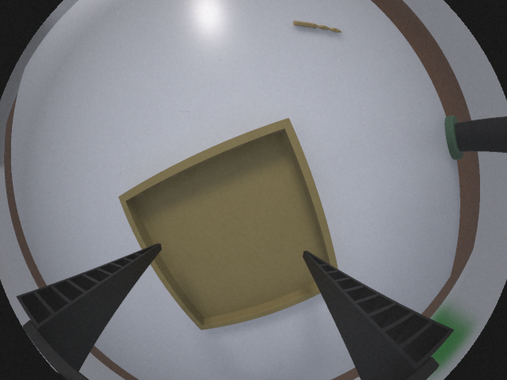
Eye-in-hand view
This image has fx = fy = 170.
Operator: The drill bit located at [314, 26] is on the left or the right of the end effector?
(1) right
(2) left
Robot: 1
Operator: The point at [337, 185] is on the left or the right of the end effector?
(1) right
(2) left
Robot: 1
Operator: The point at [344, 50] is on the left or the right of the end effector?
(1) left
(2) right
Robot: 2
Operator: The point at [184, 111] is on the left or the right of the end effector?
(1) left
(2) right
Robot: 1
Operator: Relative to the gripper's current aim, how far over and up or down is the tray located at [234, 227], in cm?
Robot: right 0.3 cm / up 1.3 cm
